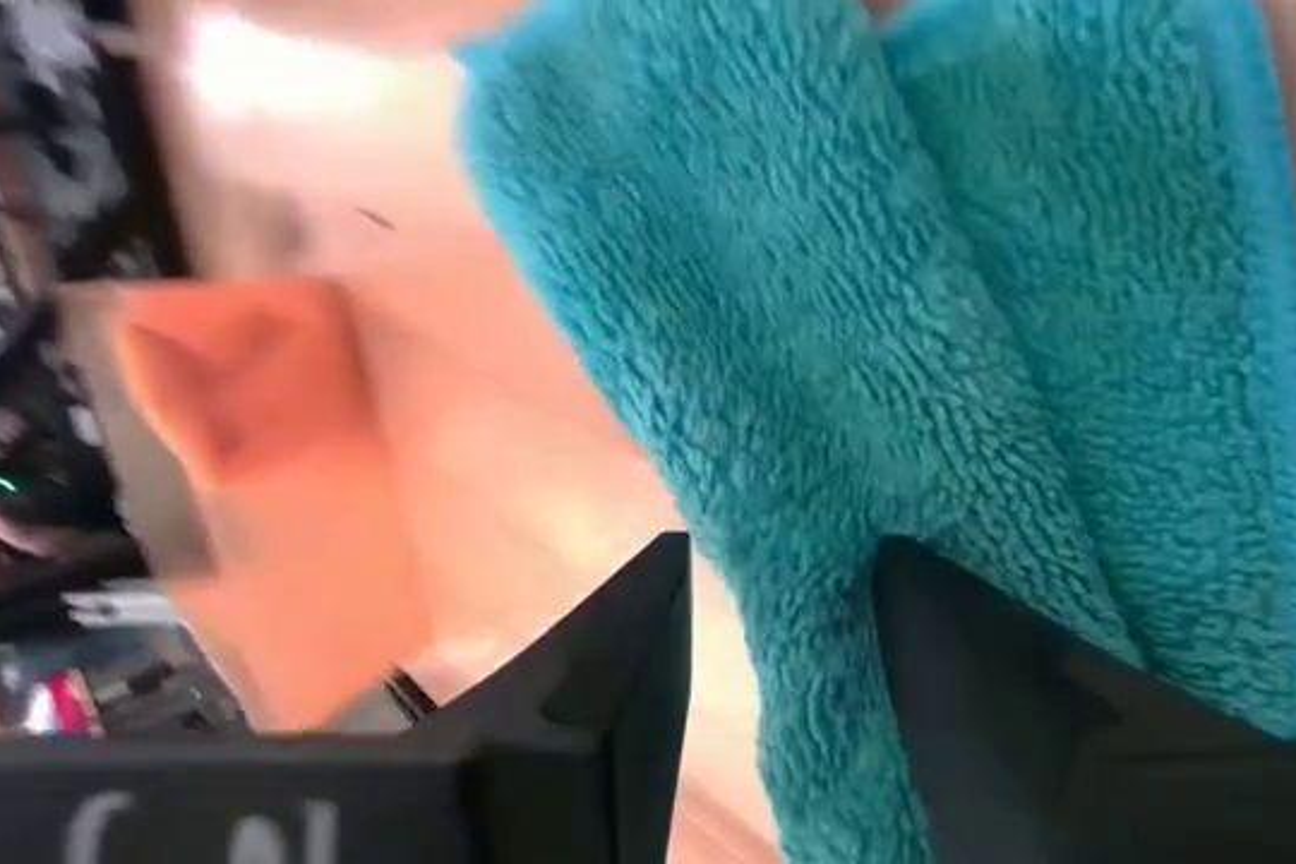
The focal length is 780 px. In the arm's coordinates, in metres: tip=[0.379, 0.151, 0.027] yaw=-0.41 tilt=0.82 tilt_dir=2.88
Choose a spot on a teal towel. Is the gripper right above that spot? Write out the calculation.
Teal towel: pixel (786, 697)
Where the gripper would land: (801, 566)
Gap right in the picture: about 0.004 m
Gap up in the picture: about -0.018 m
Picture right, in the arm's axes = (cos(yaw), sin(yaw)) = (cos(-0.41), sin(-0.41)) = (0.917, -0.399)
Picture up, in the arm's axes = (-sin(yaw), cos(yaw)) = (0.399, 0.917)
Move = gap right * picture right + gap up * picture up = 0.004 * (0.917, -0.399) + (-0.018) * (0.399, 0.917) = (-0.004, -0.018) m
New position = tip + move = (0.379, 0.151) + (-0.004, -0.018) = (0.375, 0.133) m
Length of the move = sqrt((-0.004)^2 + (-0.018)^2) = 0.018 m
Lined up (within 0.02 m)? 0.018 < 0.02, so yes
